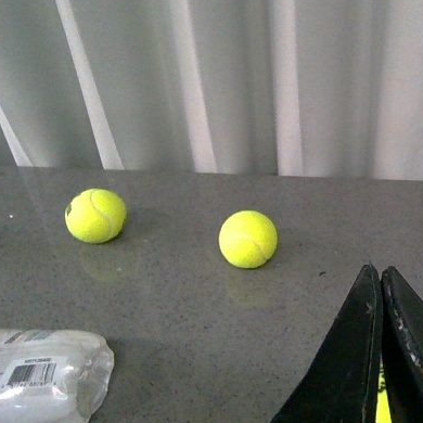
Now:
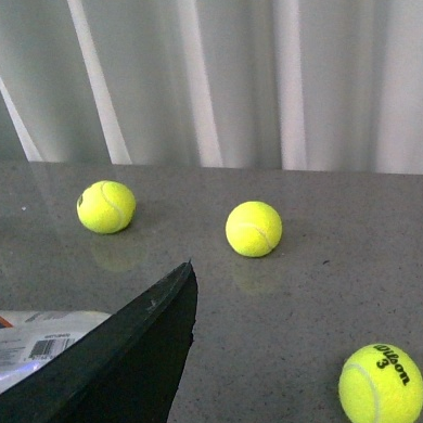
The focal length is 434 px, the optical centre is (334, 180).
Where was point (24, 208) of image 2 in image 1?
[11, 216]
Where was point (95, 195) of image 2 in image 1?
[84, 204]
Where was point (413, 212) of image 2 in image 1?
[412, 220]
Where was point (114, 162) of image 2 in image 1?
[105, 167]
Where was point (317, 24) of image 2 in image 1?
[313, 27]
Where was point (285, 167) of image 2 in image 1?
[281, 173]
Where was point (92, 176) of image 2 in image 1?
[83, 182]
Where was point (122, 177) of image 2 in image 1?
[113, 183]
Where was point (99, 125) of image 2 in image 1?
[90, 129]
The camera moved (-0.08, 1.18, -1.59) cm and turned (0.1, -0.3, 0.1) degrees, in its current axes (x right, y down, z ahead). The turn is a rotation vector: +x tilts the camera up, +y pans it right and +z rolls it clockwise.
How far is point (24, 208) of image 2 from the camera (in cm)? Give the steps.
Match in image 1: (11, 216)
Lens distortion: too large to triangulate
Estimated depth: about 61.0 cm
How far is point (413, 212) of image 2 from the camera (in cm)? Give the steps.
Match in image 1: (412, 220)
Lens distortion: small
Without the rotation = (412, 220) rotated by (-0.1, 0.3, -0.1) degrees = (414, 221)
Disparity in y = 221 - 212 = 9 px, too small to triangulate
Estimated depth: about 63.2 cm
